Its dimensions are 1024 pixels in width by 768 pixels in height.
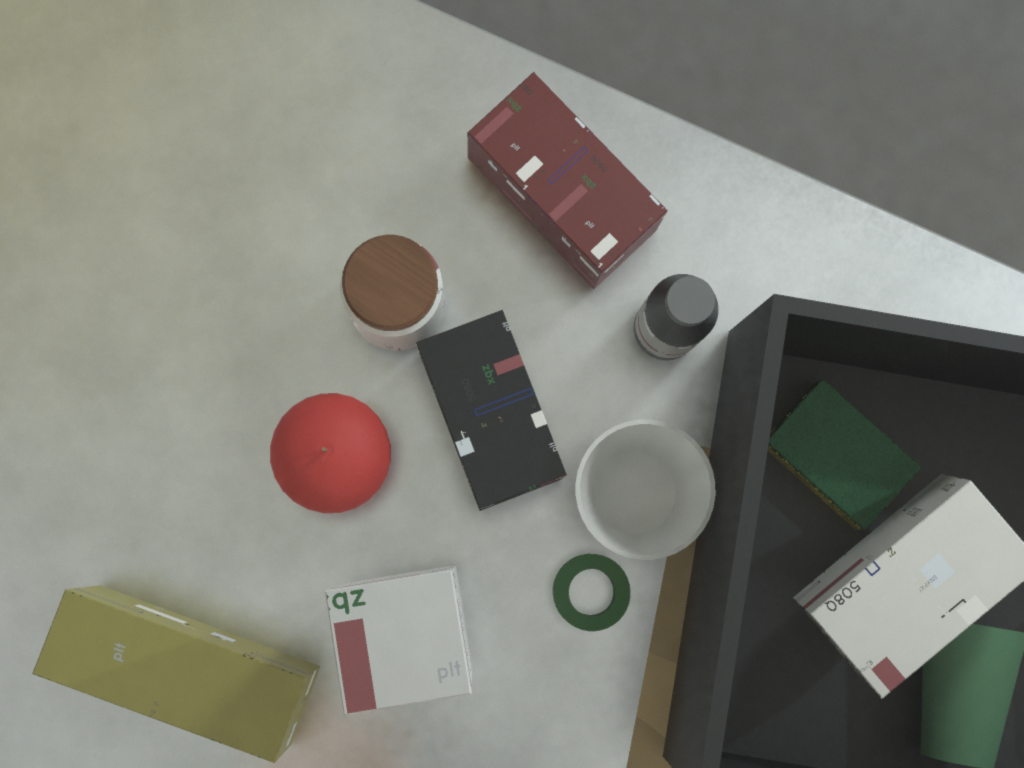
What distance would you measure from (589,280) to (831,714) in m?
0.344

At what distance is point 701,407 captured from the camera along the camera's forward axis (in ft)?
3.615

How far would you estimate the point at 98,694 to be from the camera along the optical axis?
98.2 cm

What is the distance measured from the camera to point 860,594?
96.9 cm

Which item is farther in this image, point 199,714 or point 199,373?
point 199,373

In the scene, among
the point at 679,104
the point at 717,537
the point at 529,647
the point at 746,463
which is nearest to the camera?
the point at 746,463

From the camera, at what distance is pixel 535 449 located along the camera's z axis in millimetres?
1020

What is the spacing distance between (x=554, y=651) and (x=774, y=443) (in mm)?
209

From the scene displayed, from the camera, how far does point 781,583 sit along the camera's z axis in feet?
3.567

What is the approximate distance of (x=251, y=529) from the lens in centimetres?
108.6

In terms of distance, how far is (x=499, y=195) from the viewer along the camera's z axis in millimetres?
1114

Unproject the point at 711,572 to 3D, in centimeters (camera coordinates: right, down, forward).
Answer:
(12.7, 12.0, 99.7)

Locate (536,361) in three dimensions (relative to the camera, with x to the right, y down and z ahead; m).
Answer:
(0.017, -0.016, 1.103)

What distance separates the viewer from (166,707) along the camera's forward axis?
982 millimetres

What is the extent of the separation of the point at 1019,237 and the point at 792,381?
76.6cm

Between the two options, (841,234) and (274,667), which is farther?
(841,234)

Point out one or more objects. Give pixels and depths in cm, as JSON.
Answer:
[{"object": "box", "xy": [400, 640], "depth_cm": 88.5}, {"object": "cup", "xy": [969, 695], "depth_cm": 102.1}]

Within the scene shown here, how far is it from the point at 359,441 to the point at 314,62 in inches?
11.34
